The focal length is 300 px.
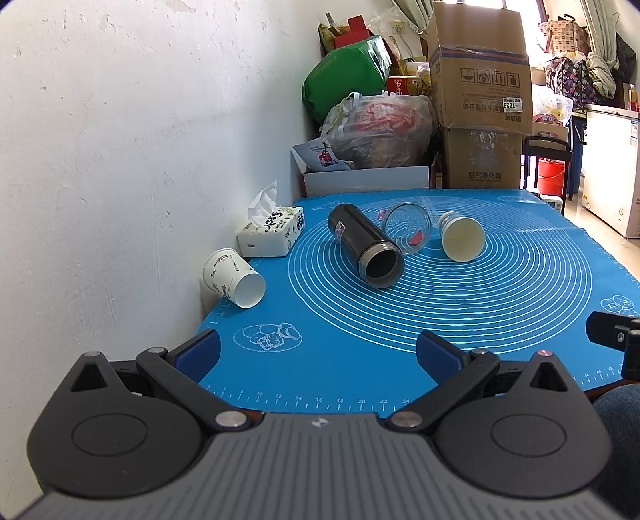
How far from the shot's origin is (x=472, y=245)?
15.52 inches

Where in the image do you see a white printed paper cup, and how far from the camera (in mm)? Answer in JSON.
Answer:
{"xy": [234, 273], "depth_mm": 362}

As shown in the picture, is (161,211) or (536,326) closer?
(536,326)

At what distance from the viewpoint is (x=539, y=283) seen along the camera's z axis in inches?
12.79

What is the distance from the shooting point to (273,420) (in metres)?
0.06

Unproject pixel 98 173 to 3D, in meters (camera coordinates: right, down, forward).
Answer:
(-0.218, -0.086, 0.221)

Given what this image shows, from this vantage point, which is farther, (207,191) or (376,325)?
(207,191)

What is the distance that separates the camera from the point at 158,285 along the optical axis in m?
0.31

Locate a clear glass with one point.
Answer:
(407, 228)

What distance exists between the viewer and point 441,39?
533 mm

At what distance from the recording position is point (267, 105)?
620 mm

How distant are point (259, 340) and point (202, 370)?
0.20m

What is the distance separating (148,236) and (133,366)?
0.26m

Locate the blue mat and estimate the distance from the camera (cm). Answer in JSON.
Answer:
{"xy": [459, 320], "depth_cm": 30.0}

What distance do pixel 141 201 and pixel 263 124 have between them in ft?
1.33

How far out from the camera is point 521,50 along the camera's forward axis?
1.552 feet

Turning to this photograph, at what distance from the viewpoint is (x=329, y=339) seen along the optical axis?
31.0 centimetres

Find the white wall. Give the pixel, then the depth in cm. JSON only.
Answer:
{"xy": [119, 140], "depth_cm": 24.2}

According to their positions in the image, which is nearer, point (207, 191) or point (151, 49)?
point (151, 49)

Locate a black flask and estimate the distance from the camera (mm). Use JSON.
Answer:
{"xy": [366, 251], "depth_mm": 361}

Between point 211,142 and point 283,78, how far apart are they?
0.44m

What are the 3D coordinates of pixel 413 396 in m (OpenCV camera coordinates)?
(0.077, 0.114, 0.228)

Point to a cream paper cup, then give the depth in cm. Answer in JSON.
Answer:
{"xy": [460, 236], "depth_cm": 39.4}
